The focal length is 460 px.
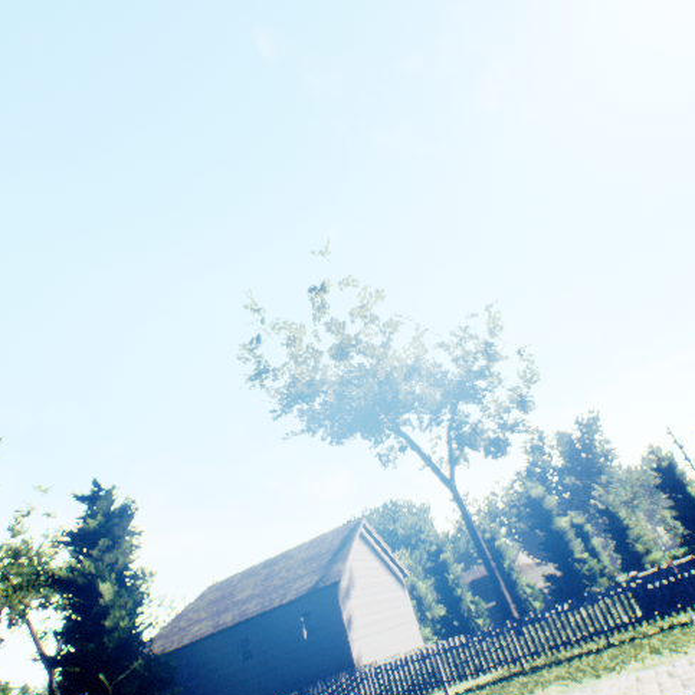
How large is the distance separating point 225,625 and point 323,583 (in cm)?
814

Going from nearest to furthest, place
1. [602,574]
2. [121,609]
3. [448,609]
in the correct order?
[121,609] → [448,609] → [602,574]

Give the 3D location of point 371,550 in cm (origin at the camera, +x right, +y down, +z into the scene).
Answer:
(195, 1543, 3334)

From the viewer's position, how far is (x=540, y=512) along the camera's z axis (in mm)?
38844

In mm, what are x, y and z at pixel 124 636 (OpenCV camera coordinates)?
(-8620, 11383, 17830)

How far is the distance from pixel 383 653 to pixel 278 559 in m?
11.2

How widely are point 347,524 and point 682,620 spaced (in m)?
25.0

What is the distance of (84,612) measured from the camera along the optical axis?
1911 centimetres

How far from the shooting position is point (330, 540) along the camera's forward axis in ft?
108

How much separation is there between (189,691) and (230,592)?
21.7 feet

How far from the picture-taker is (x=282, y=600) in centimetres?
2876

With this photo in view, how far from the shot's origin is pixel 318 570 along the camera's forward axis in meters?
29.7

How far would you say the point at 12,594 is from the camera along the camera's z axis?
32446 millimetres

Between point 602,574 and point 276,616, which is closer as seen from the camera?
point 276,616

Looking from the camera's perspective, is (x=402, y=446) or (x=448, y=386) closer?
(x=448, y=386)

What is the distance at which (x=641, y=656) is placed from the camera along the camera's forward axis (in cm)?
913

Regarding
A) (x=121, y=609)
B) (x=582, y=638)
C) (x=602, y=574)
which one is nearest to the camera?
(x=582, y=638)

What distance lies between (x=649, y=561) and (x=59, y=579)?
39.6 m

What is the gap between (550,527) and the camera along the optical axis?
127 ft

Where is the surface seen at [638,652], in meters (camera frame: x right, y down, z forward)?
(6.79, 7.13, 9.52)

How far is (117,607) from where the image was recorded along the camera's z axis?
18.6 metres

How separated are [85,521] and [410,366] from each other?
1912 centimetres

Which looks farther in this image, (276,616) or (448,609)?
(448,609)
